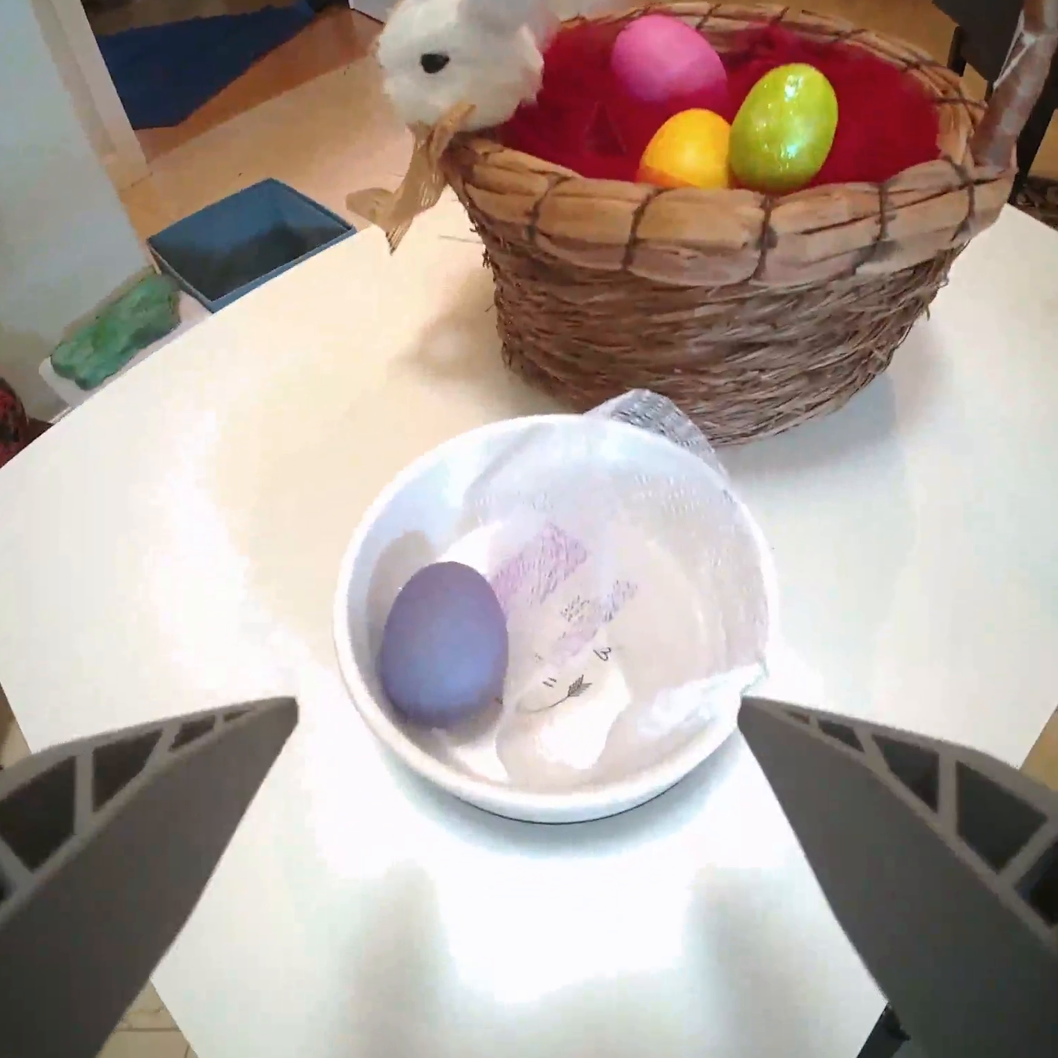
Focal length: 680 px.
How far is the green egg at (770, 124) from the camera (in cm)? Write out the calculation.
True size ≈ 3.3 cm
Edge pixels: (736, 115), (832, 140)
Size in the image = sqrt((832 - 736)^2 + (140 - 115)^2) = 99 px
Distance from the camera = focal length * true size / size in the image = 680 * 3.3 / 99 = 22.7 cm
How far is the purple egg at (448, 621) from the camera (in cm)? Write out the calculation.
True size ≈ 5.3 cm
Edge pixels: (432, 727), (457, 562)
Size in the image = sqrt((457 - 432)^2 + (727 - 562)^2) = 167 px
Distance from the camera = focal length * true size / size in the image = 680 * 5.3 / 167 = 21.6 cm
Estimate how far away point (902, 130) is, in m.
0.26
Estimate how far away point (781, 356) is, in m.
0.25
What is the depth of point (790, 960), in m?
0.19
